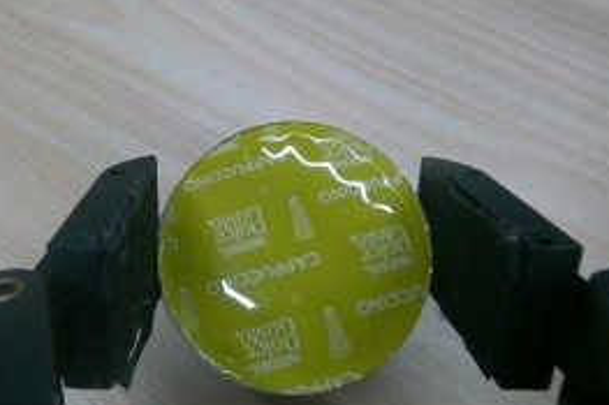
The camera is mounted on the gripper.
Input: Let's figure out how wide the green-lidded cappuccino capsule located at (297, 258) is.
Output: 0.044 meters.
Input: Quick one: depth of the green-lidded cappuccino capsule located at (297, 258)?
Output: 0.080 meters.
